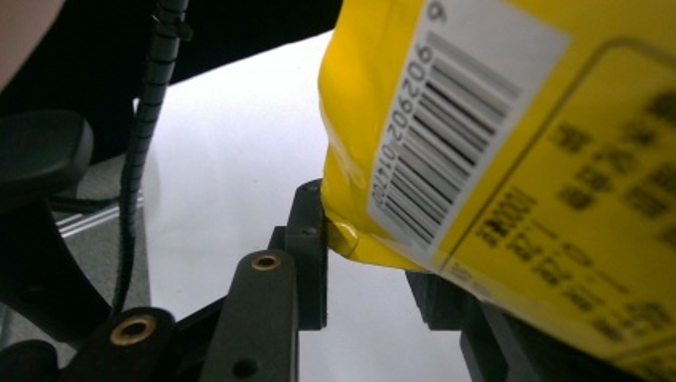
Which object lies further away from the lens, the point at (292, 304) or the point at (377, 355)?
the point at (377, 355)
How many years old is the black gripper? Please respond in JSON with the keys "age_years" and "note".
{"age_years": null, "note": "The age of the gripper cannot be determined from the photo."}
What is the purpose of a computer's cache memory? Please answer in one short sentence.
Cache memory stores frequently used data so that the processor can access it more quickly.
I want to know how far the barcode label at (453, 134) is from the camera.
0.051 m
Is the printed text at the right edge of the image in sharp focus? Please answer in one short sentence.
No, the printed text at the right edge is blurry.
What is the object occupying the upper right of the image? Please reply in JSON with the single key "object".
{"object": "yellow package with a barcode and printed text"}
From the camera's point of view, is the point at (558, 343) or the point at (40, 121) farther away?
the point at (40, 121)
